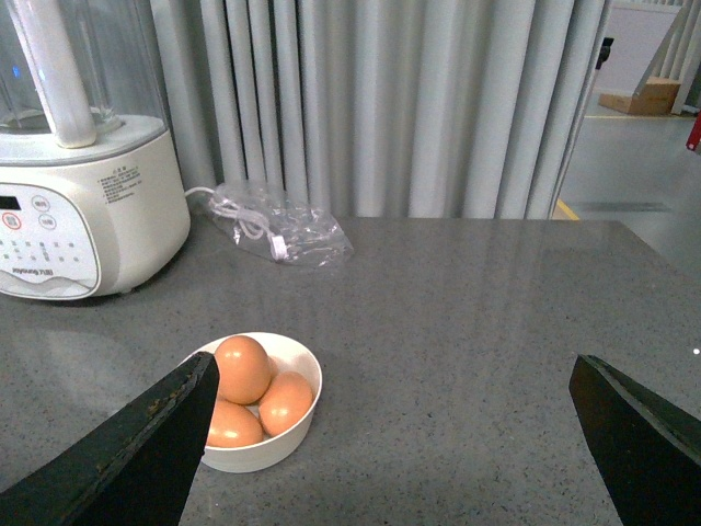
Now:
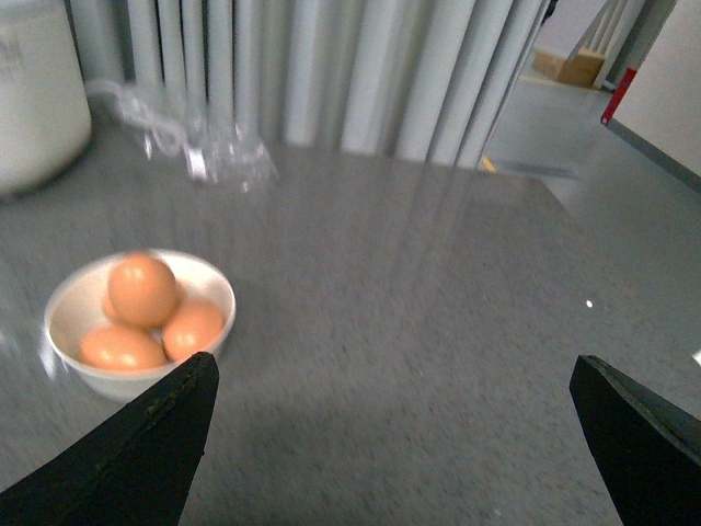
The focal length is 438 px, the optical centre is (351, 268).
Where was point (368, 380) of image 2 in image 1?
[457, 446]
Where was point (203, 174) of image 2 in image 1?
[284, 255]
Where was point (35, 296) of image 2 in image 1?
[151, 378]
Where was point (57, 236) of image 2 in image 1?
[166, 322]
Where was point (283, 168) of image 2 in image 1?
[356, 240]
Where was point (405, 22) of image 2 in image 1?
[458, 94]
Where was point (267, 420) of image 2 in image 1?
[360, 490]
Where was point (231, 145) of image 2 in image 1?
[308, 227]
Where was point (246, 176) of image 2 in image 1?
[323, 252]
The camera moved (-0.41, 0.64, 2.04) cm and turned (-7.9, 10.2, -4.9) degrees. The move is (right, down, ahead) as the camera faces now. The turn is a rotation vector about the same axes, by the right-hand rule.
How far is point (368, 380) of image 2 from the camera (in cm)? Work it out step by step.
Match in image 1: (457, 446)
Lens distortion: small
Corrected for the turn = (457, 446) rotated by (7.9, -10.2, 4.9) degrees = (362, 380)
Parallax in x = 362 − 368 = -6 px, too small to triangulate
Depth ≈ 34.0 cm
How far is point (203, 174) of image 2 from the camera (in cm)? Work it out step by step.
Match in image 1: (284, 255)
Lens distortion: small
Corrected for the turn = (284, 255) rotated by (7.9, -10.2, 4.9) degrees = (204, 182)
Parallax in y = 182 − 174 = 8 px, too small to triangulate
Depth ≈ 52.2 cm
